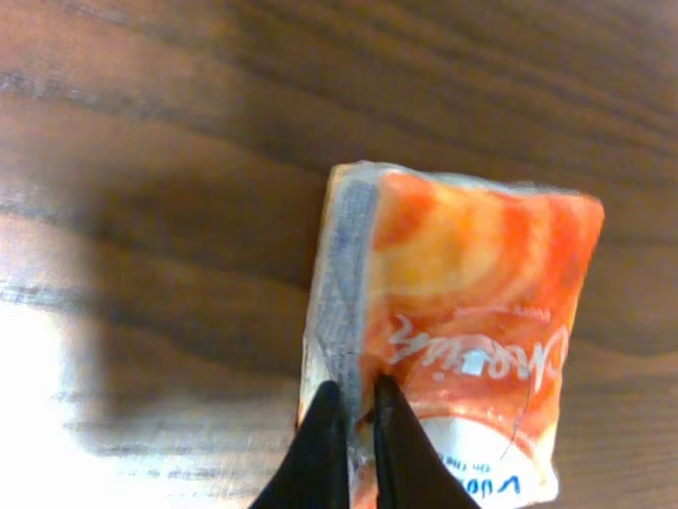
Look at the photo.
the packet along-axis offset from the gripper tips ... 1.4 cm
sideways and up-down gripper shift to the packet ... 2.2 cm to the right, then 3.2 cm up
